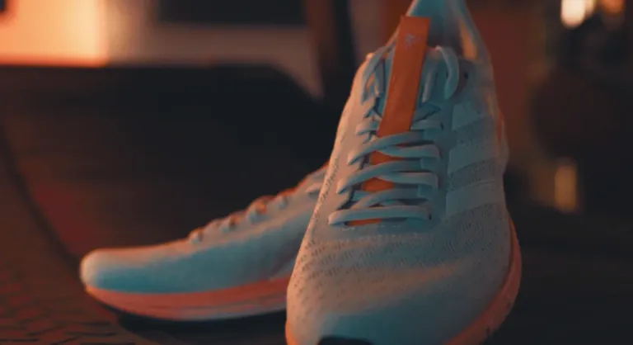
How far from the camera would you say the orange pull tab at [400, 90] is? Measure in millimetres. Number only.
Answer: 741
